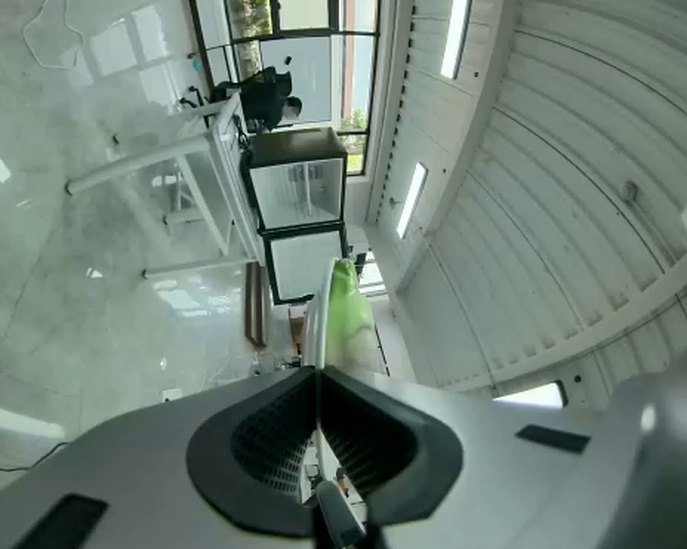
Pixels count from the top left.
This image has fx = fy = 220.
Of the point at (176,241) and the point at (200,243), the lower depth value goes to the point at (176,241).
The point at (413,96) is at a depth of 9 ft.
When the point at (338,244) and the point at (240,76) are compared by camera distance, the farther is the point at (240,76).
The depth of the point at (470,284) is 9 ft.
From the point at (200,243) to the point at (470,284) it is 10 ft.
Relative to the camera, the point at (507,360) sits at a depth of 7 ft.
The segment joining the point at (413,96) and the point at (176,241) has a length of 12 ft.
